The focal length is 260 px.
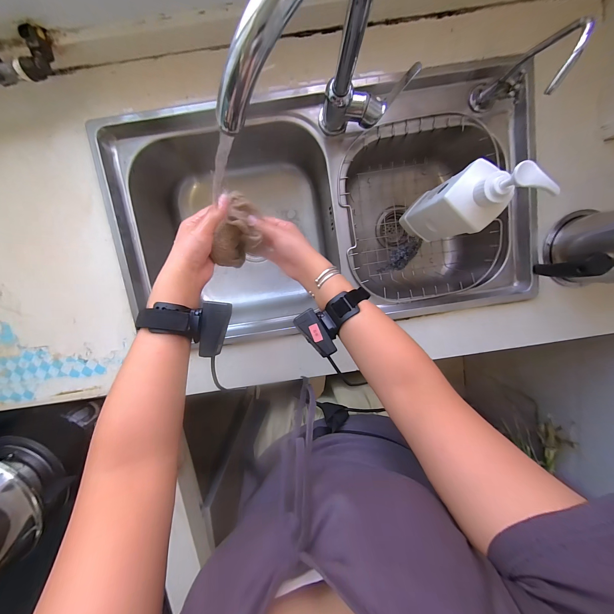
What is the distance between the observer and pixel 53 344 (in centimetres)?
49.1

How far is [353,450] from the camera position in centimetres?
32.9

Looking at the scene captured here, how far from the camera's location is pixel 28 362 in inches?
19.60

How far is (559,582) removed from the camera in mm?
128

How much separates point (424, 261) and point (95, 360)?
714 millimetres

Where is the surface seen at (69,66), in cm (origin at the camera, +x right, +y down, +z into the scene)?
(-37.0, -37.4, 40.4)

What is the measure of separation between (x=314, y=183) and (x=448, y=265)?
1.188ft

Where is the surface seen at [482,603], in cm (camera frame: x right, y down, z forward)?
(9.0, 15.2, 13.3)

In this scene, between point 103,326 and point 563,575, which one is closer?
point 563,575

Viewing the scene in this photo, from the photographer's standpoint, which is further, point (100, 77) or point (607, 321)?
point (607, 321)

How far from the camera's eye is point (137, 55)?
43.3cm

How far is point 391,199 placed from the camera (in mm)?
704

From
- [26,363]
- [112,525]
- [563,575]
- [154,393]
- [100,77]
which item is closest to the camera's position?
[563,575]

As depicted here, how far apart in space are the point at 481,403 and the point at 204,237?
1.58m

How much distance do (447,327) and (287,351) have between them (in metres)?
0.32

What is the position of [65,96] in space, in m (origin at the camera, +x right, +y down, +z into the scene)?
(-0.399, -0.348, 0.428)

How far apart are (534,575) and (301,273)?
1.084 ft

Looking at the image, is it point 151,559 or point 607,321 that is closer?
point 151,559

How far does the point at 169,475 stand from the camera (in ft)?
0.87

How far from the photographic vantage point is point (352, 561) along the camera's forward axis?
6.55 inches

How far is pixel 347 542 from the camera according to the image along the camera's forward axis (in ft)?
0.58

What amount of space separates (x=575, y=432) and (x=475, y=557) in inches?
39.72

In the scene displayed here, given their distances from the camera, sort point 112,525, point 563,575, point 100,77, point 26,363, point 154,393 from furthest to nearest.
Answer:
point 26,363
point 100,77
point 154,393
point 112,525
point 563,575
